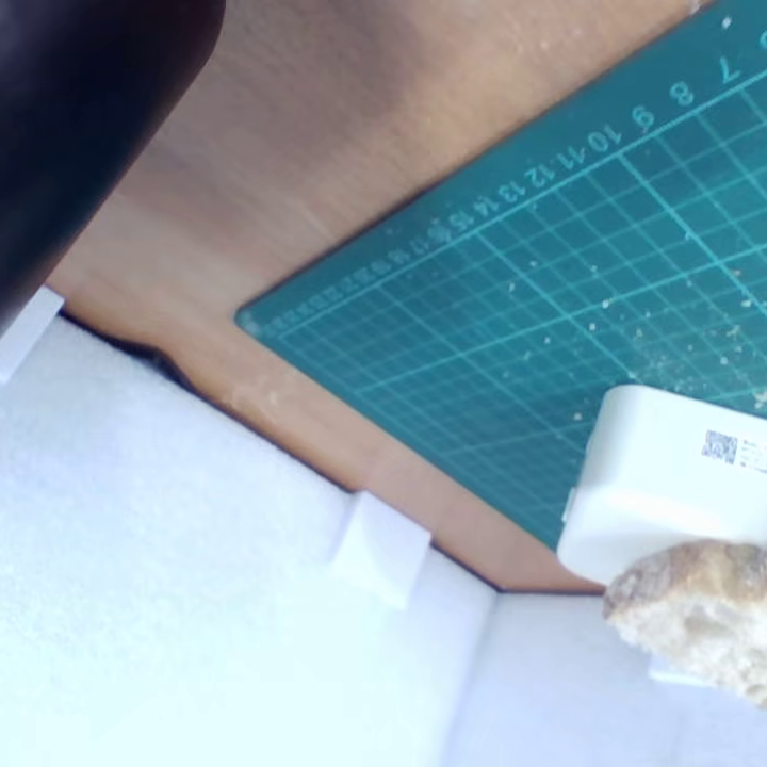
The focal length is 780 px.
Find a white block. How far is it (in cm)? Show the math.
Position in the image: (385, 541)
Edge pixels: (359, 586), (400, 512)
Apparent size = sqrt((400 - 359)^2 + (586 - 512)^2) = 85 px
Actual size: about 7.2 cm
Distance = focal length * actual size / apparent size = 780 * 7.2 / 85 = 66.1 cm
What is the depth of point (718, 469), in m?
0.364
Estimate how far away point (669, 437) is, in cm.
37.2
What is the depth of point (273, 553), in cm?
62.8
